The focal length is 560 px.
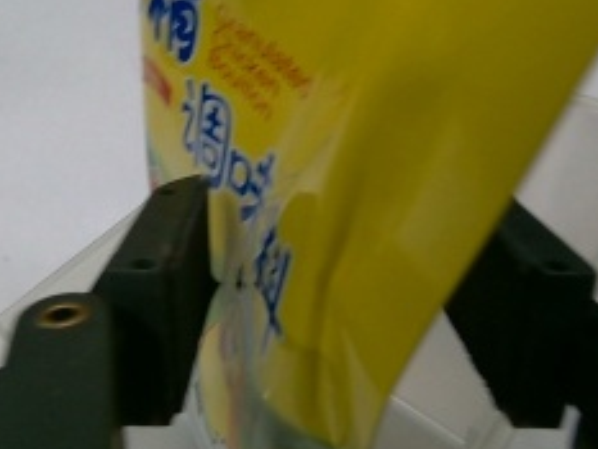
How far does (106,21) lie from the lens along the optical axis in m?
0.431

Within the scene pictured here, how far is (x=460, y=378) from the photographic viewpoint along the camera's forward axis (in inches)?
7.81

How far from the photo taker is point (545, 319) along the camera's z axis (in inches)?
2.97

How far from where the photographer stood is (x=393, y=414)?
19.4 cm

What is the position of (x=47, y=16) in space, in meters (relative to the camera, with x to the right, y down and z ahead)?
(-0.211, -0.175, 0.452)

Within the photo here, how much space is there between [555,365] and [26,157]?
31.5 centimetres

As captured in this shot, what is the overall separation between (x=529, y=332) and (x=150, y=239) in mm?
55

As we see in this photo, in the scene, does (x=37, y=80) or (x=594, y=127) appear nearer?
(x=594, y=127)

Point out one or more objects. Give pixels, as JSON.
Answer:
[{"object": "pouch", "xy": [375, 44]}]

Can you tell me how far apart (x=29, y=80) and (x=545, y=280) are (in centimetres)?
39.4

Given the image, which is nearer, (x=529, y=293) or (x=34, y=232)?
(x=529, y=293)

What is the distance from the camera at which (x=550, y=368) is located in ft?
0.256

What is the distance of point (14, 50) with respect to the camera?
0.417 m

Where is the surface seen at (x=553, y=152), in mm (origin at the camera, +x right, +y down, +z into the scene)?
(76, -22, 169)

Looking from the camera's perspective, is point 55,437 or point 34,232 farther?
point 34,232

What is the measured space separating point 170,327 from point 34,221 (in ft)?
0.777

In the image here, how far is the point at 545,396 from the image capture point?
80mm

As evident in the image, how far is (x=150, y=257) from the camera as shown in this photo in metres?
0.078
